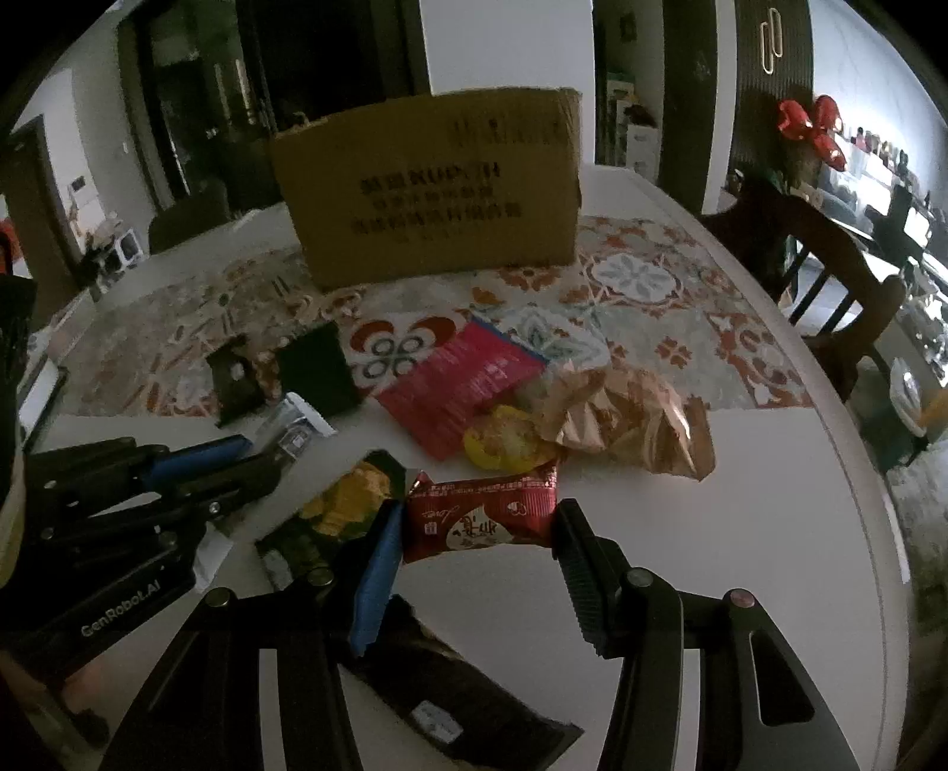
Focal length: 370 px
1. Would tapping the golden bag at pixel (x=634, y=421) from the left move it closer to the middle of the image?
No
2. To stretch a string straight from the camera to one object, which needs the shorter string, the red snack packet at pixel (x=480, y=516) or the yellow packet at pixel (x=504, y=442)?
The red snack packet
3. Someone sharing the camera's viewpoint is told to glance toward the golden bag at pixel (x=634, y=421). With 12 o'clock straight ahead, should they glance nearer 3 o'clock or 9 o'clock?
3 o'clock
